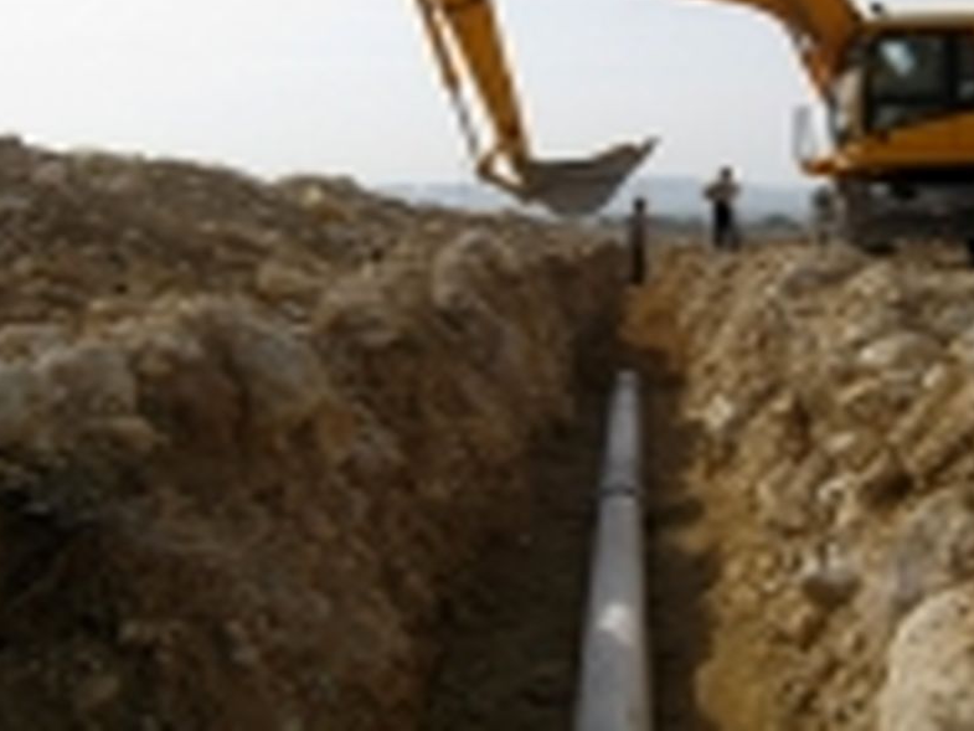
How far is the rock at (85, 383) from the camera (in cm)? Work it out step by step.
Edges: (37, 374), (133, 374)
Real span ≈ 36.3 cm
Apparent span = 133 - 37 = 96 px
Focal length ≈ 1680 px
Distance = focal length * real span / apparent span = 1680 * 36.3 / 96 = 635.2 cm
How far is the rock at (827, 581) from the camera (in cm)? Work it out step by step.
Edges: (804, 560), (851, 597)
Real span ≈ 27.2 cm
Apparent span = sqrt((851 - 804)^2 + (597 - 560)^2) = 60 px
Distance = focal length * real span / apparent span = 1680 * 27.2 / 60 = 761.6 cm
